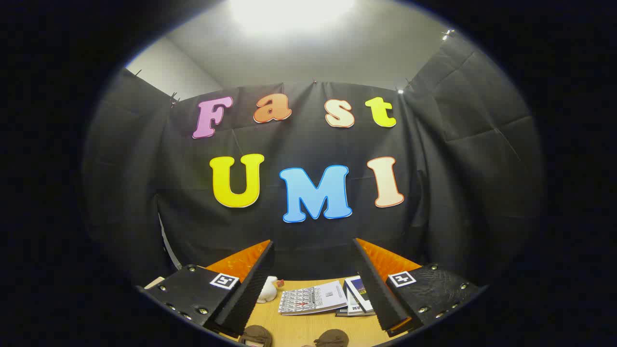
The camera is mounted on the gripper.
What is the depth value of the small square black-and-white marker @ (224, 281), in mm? 62
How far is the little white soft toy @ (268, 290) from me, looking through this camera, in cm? 43.5
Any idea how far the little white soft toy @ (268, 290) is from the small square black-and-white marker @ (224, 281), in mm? 567
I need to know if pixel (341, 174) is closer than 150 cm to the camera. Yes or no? Yes
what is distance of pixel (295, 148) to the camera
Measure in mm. 829
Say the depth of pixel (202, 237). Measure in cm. 70.3
